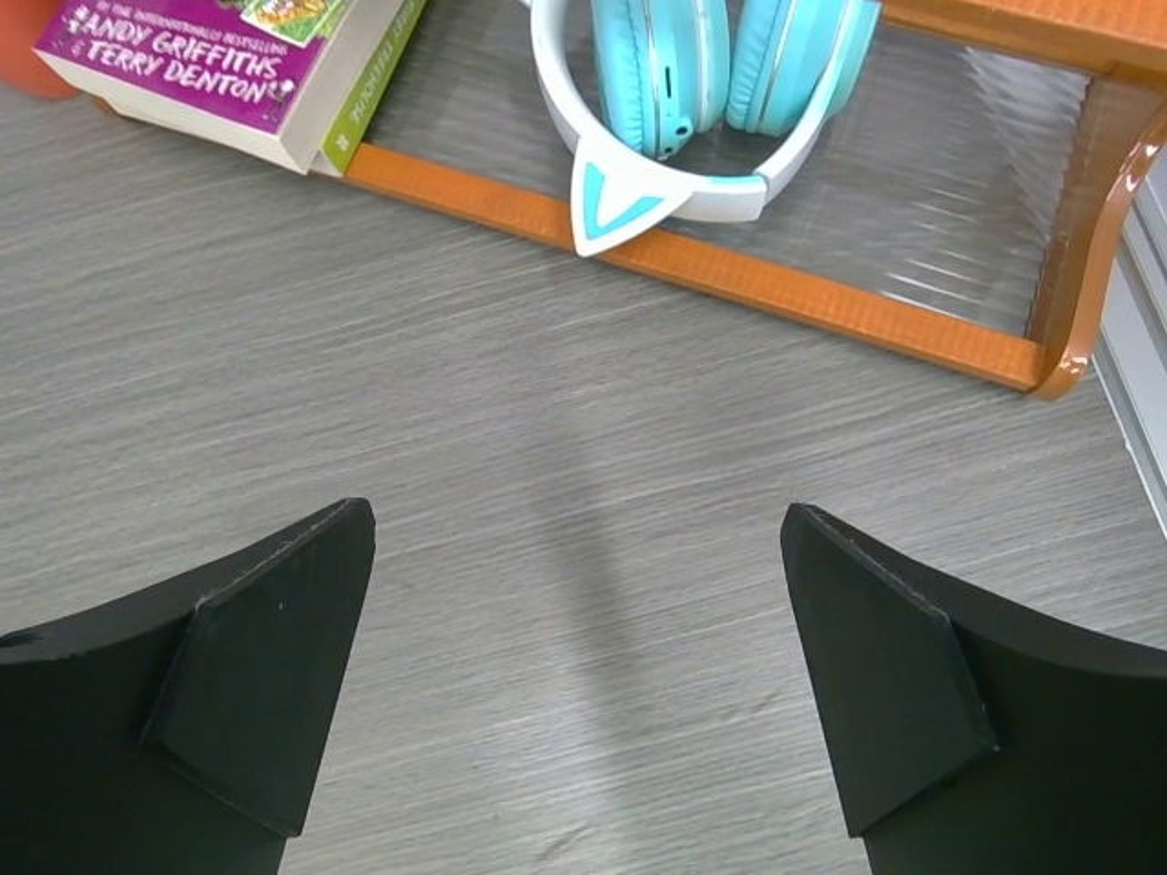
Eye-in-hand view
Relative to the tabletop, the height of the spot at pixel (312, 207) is 0.0 inches.
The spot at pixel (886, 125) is 0.0 inches above the tabletop.
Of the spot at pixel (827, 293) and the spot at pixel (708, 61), the spot at pixel (708, 61) is higher.
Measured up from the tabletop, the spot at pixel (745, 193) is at 2.5 inches.
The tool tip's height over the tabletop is 6.9 inches.
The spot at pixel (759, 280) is 0.9 inches above the tabletop.
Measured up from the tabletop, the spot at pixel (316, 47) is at 3.0 inches.
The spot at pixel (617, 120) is 2.6 inches above the tabletop.
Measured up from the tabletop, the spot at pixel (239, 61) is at 2.9 inches.
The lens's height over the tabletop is 12.8 inches.
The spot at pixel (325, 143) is 2.0 inches above the tabletop.
